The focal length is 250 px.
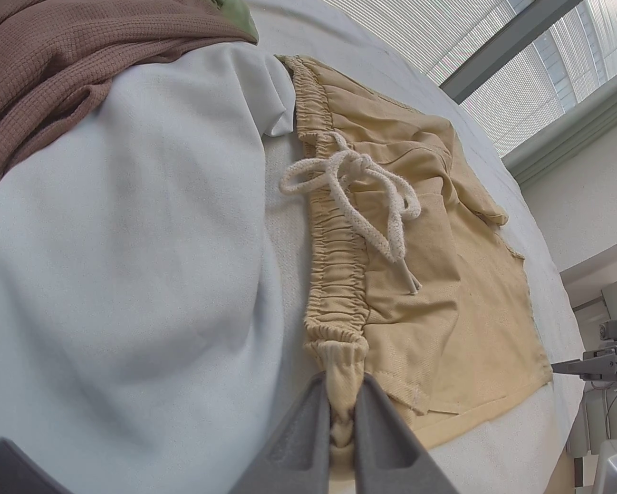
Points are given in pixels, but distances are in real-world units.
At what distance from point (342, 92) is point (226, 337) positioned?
0.210 m

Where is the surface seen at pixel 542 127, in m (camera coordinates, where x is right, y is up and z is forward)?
(1.631, 0.862, 1.162)

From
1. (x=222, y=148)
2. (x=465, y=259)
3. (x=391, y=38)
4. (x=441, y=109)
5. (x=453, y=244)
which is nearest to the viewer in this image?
(x=222, y=148)

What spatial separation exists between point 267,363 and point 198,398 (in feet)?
0.100

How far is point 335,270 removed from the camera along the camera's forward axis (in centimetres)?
12.4

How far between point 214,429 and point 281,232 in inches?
4.09

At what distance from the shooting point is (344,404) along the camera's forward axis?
6.3 cm

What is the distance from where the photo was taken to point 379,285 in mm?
116

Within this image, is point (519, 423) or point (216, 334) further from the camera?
point (519, 423)

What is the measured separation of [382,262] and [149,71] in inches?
6.07

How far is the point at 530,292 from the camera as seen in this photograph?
0.344 m

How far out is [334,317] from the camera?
0.360ft

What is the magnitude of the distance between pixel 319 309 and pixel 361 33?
33.83 inches

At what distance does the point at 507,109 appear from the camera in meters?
1.121

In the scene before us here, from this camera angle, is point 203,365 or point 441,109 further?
point 441,109

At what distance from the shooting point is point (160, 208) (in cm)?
8.3

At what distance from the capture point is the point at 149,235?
0.077 metres

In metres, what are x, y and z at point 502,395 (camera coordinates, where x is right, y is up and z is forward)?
(0.188, -0.150, 0.175)

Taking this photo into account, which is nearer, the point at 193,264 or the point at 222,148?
the point at 193,264

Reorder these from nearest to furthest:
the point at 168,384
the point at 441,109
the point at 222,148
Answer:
the point at 168,384 < the point at 222,148 < the point at 441,109

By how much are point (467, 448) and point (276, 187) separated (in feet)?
0.790

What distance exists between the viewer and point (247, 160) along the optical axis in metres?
0.115

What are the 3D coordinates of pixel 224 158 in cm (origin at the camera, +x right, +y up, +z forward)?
(-3.8, 3.9, 10.5)
